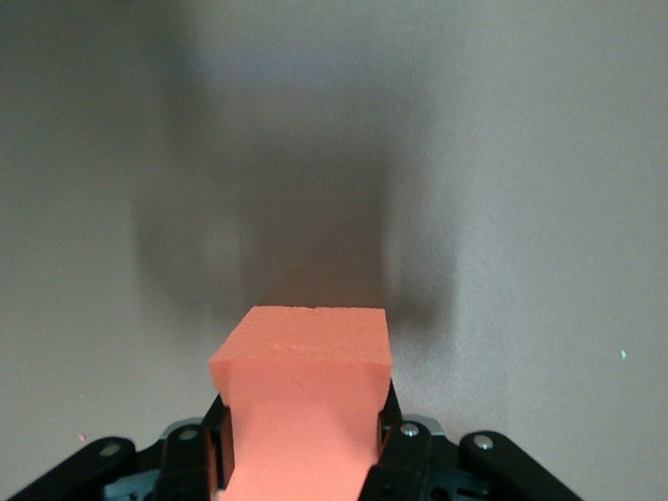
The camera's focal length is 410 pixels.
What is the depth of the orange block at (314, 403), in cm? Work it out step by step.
Physical size: about 4.9 cm
Edges: (225, 403), (383, 403)
Size in pixels = 383 - 225 = 158 px
Distance = focal length * physical size / size in pixels = 410 * 4.9 / 158 = 12.7 cm
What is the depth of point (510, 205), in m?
0.170
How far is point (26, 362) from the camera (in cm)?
19.4
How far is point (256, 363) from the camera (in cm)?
12.2
